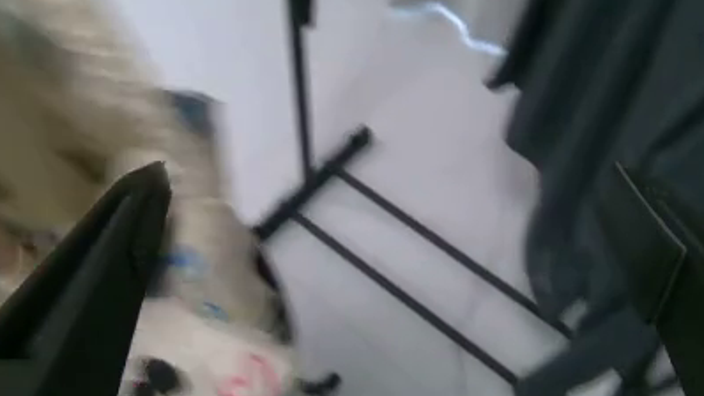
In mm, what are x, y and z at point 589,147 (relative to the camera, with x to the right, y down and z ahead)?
(256, -54, 619)

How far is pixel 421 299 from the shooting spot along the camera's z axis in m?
1.113

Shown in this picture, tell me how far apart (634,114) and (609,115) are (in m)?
0.070

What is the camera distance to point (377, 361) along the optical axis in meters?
1.048

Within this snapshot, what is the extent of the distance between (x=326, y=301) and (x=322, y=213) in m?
0.197

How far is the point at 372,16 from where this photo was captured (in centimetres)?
152.6

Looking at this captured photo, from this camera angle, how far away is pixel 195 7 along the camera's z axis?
59.95 inches

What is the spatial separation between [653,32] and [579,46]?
15.1 cm

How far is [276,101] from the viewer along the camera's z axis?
53.78 inches

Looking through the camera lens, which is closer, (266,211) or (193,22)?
(266,211)

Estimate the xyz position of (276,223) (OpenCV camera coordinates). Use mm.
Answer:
(-155, 53, 1170)

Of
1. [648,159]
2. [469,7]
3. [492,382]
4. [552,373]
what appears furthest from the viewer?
[469,7]

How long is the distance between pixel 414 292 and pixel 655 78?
2.344 feet

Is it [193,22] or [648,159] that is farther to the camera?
[193,22]

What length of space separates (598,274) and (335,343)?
1.982 feet

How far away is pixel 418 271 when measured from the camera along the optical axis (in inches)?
45.08

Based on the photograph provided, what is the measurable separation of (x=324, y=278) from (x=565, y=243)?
53.6 centimetres

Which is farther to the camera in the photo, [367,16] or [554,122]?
[367,16]

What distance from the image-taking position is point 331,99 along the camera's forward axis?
4.516ft

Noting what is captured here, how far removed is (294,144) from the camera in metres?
1.305

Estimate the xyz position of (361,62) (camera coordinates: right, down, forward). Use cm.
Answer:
(2.4, -34.0, 143.9)

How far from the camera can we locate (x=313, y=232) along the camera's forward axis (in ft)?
3.876

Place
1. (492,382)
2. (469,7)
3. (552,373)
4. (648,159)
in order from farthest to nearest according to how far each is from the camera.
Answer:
(469,7)
(492,382)
(552,373)
(648,159)
